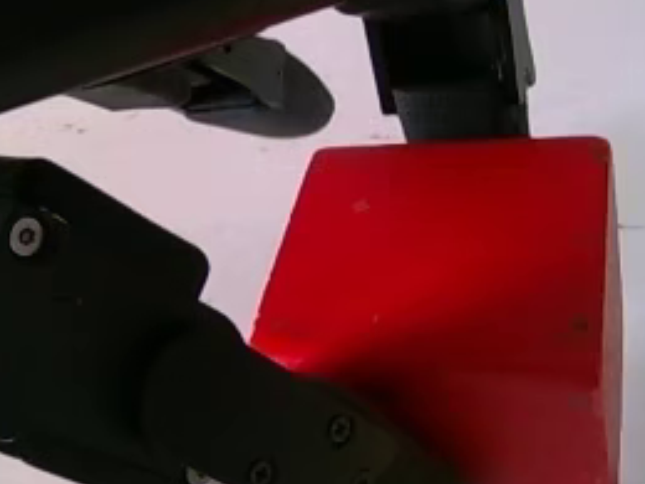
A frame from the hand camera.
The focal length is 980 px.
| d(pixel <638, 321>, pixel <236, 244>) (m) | 0.094 |
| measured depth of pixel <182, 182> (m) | 0.255 |
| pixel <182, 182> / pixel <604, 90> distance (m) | 0.116 |
